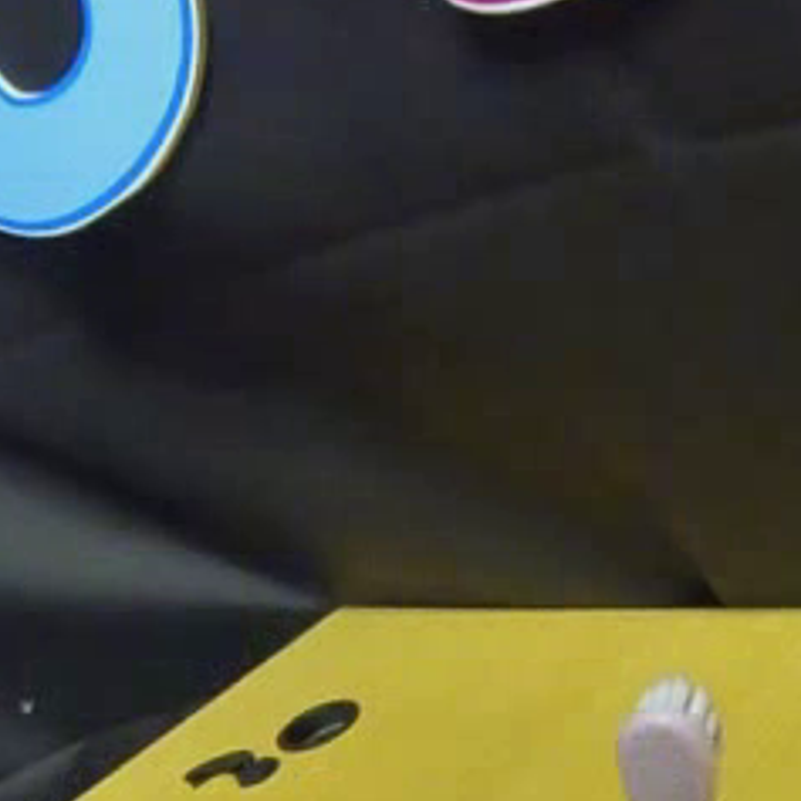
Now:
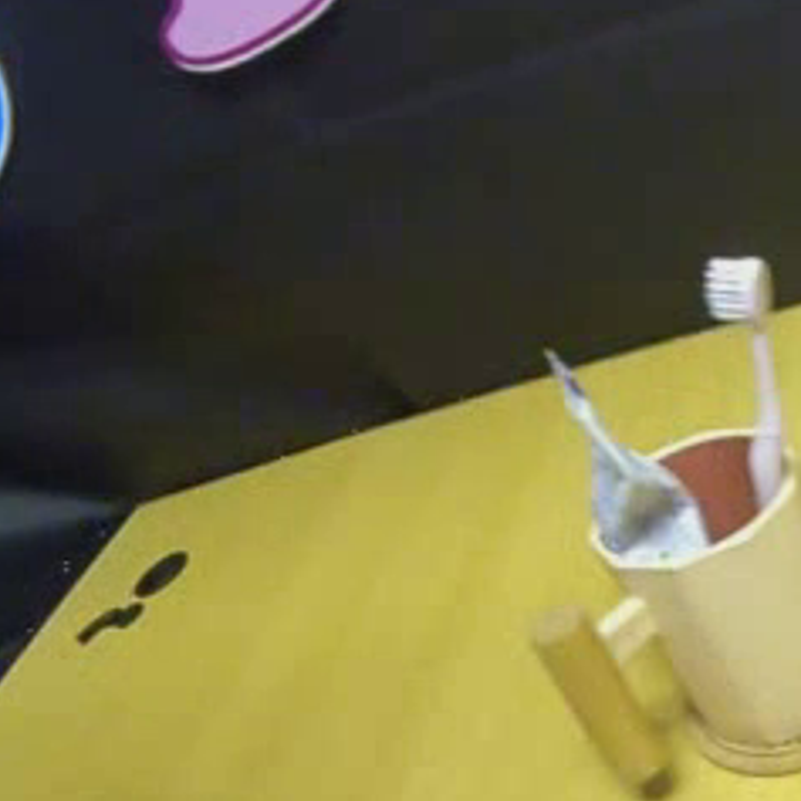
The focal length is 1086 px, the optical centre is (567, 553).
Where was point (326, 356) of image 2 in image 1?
[610, 501]
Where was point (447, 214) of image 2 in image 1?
out of view
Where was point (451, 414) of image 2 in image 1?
[773, 624]
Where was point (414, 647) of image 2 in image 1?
out of view
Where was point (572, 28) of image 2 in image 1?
out of view
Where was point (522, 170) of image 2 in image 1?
out of view
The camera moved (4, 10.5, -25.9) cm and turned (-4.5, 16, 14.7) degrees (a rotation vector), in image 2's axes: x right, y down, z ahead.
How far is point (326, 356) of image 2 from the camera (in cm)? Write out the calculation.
Same point in image 1: (610, 501)
Lens distortion: too large to triangulate
Depth ≈ 73.7 cm
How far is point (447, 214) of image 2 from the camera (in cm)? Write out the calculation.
Same point in image 1: out of view, so can't triangulate
Depth ≈ 63.4 cm
